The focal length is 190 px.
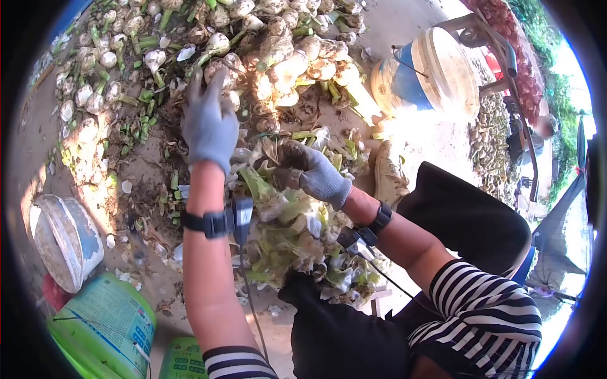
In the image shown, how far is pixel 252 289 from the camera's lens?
0.457 meters

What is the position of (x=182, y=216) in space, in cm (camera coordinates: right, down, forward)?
(-16.7, 4.6, 22.2)

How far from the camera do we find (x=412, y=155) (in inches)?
23.42

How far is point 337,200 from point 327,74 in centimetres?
27.3

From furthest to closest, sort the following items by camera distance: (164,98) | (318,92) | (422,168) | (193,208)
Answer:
(318,92) → (422,168) → (164,98) → (193,208)

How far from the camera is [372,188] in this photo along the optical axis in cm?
53.8

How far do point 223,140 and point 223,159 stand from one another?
0.025 m

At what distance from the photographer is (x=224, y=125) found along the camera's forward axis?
0.742ft

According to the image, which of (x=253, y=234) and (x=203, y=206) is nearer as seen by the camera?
(x=203, y=206)

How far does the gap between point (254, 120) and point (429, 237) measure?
1.334 feet

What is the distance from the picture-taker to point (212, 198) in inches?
8.74

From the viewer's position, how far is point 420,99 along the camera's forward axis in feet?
1.230

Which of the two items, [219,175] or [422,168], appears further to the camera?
[422,168]

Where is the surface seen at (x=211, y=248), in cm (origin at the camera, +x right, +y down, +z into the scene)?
(-11.8, 8.2, 21.3)

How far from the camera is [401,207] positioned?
1.549 ft

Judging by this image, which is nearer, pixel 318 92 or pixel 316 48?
pixel 316 48

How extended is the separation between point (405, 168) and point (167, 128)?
0.677 meters

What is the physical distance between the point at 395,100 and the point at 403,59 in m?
0.121

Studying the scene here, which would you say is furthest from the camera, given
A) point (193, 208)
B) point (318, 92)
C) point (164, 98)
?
point (318, 92)

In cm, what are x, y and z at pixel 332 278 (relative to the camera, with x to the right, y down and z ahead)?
(6.4, 22.8, 42.2)

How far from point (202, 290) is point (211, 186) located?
0.134m

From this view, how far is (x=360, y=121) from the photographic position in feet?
1.675

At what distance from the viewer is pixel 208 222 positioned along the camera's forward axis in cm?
21.5
